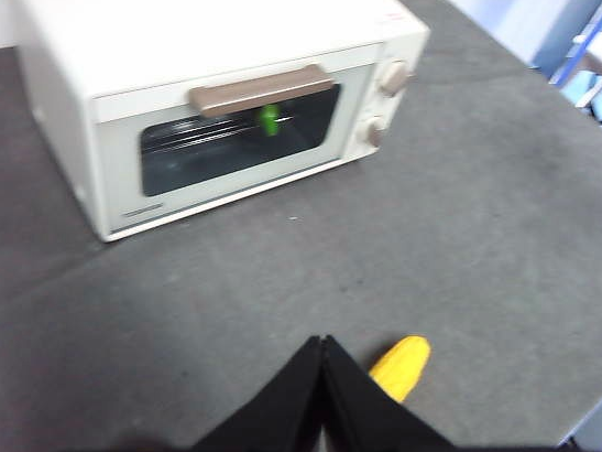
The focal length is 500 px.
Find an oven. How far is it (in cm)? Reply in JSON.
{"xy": [212, 98], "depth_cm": 40.7}
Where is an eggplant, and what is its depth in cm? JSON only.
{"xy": [270, 120], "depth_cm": 51.7}
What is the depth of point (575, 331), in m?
0.607
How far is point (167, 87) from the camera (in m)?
0.395
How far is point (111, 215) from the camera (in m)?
0.481
